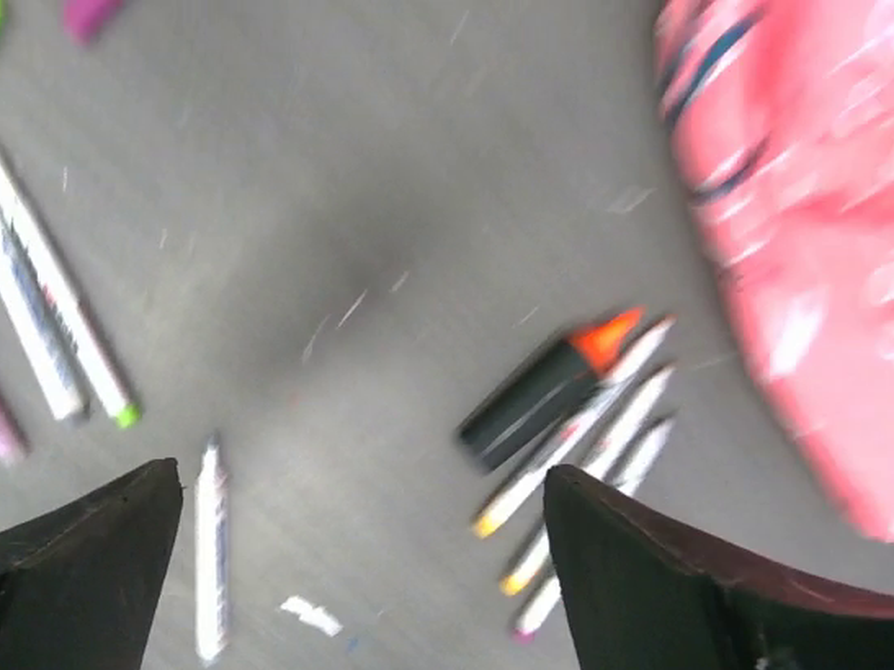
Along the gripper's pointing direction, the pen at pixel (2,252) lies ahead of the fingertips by 129 millimeters.
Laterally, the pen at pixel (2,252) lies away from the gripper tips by 147 millimeters left.
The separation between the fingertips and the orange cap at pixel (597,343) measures 184 millimeters.
